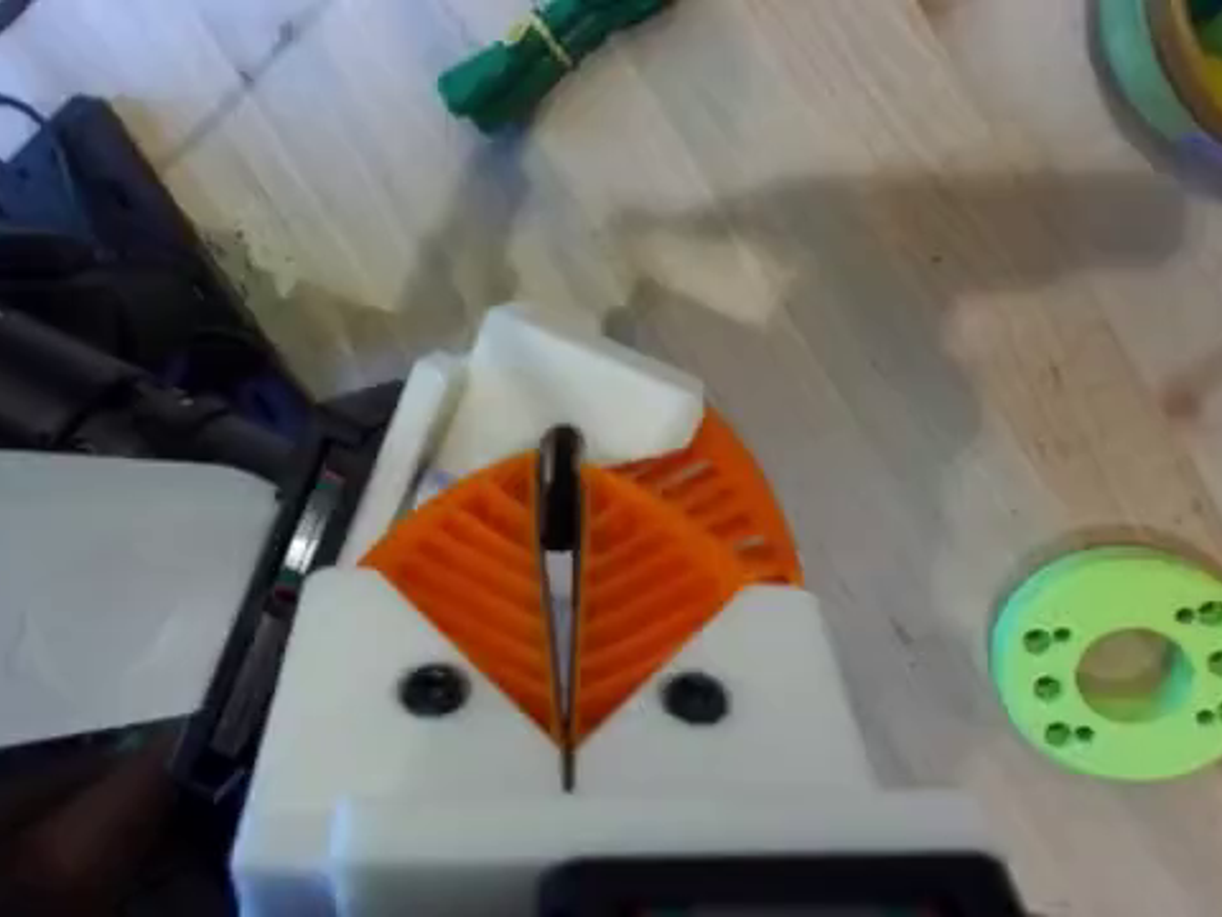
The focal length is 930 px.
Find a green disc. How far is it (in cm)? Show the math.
Location: (1154, 729)
Opposite edges: (1131, 546), (1131, 778)
Span in the image = 778 − 546 = 232 px
Actual span ≈ 8.9 cm
Distance from the camera = focal length × actual span ÷ span in the image = 930 × 8.9 ÷ 232 = 35.7 cm
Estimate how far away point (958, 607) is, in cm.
36.7
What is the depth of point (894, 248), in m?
0.343
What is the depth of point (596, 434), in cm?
21.5
